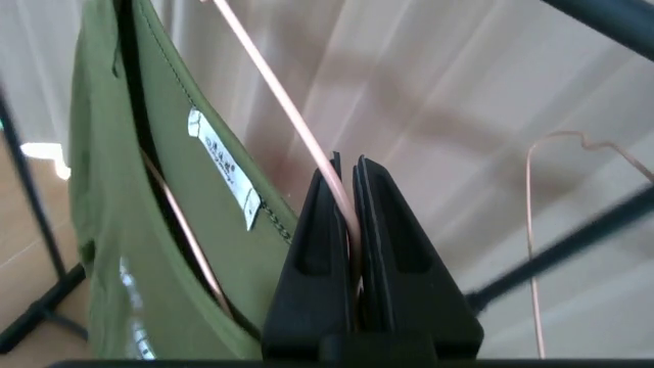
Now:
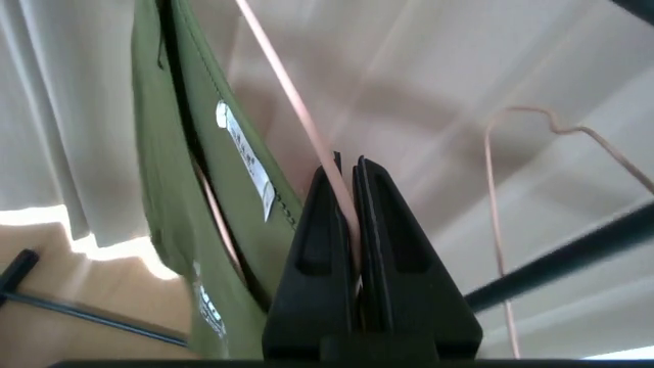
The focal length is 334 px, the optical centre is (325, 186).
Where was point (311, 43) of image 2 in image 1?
[380, 70]
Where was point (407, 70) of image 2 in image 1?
[458, 96]
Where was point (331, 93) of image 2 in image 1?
[392, 112]
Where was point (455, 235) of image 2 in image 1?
[496, 263]
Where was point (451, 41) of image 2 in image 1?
[496, 74]
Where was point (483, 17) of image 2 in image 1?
[525, 56]
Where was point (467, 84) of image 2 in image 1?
[510, 112]
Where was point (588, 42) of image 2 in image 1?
[620, 81]
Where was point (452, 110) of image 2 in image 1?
[496, 135]
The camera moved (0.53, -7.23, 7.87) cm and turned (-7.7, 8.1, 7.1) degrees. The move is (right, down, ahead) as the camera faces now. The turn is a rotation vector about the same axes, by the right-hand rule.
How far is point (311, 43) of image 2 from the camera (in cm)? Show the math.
Same point in image 1: (380, 70)
Lens distortion: small
With the camera's turn undone = (380, 70) rotated by (7.7, -8.1, -7.1) degrees = (316, 15)
Parallax in y = 15 − 43 = -28 px
Pixels from centre = 15 − 186 = -171 px
Depth = (focal length × move down − pixels from centre × move ahead) / parallax = (334 × (-7.23) − (-171) × 7.87) / (-28) = (-2414.82 − (-1345.77)) / (-28) = -1069.05 / (-28) = 38.2 cm
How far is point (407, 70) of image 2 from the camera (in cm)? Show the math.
Same point in image 1: (458, 96)
Lens distortion: small
With the camera's turn undone = (458, 96) rotated by (7.7, -8.1, -7.1) degrees = (396, 38)
Parallax in y = 38 − 70 = -32 px
Pixels from centre = 38 − 186 = -148 px
Depth = (focal length × move down − pixels from centre × move ahead) / parallax = (334 × (-7.23) − (-148) × 7.87) / (-32) = (-2414.82 − (-1164.76)) / (-32) = -1250.06 / (-32) = 39.1 cm
